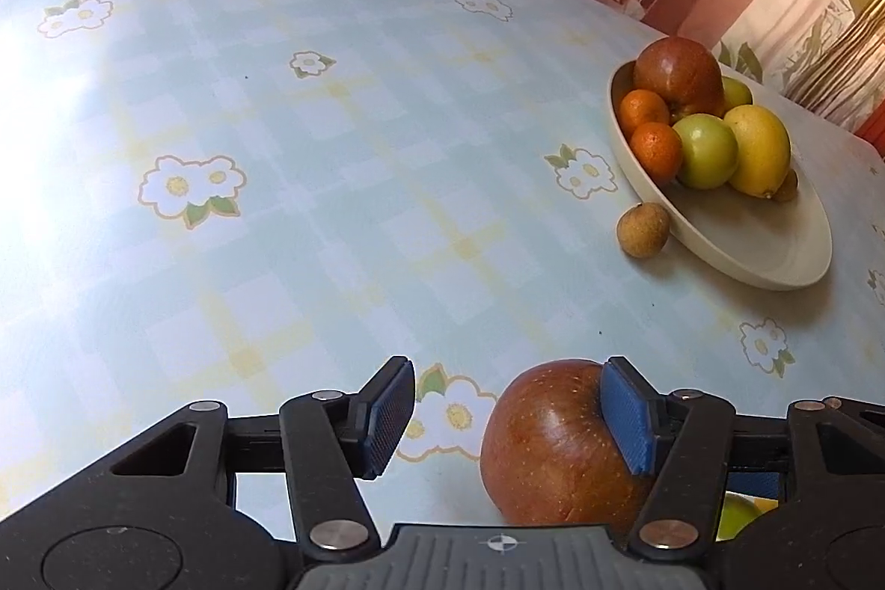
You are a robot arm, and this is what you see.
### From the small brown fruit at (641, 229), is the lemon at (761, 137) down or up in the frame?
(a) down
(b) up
(b)

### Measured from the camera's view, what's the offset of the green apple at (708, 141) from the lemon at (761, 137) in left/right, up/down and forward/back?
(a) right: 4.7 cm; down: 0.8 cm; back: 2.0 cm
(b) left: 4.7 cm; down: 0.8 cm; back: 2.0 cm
(b)

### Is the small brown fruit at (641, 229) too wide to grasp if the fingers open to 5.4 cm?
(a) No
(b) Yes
(a)

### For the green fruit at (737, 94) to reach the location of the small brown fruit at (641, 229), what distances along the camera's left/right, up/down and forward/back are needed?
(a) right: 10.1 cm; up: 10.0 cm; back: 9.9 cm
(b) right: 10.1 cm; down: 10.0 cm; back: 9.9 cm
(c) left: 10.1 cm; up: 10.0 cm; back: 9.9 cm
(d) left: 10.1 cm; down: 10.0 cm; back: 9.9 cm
(d)

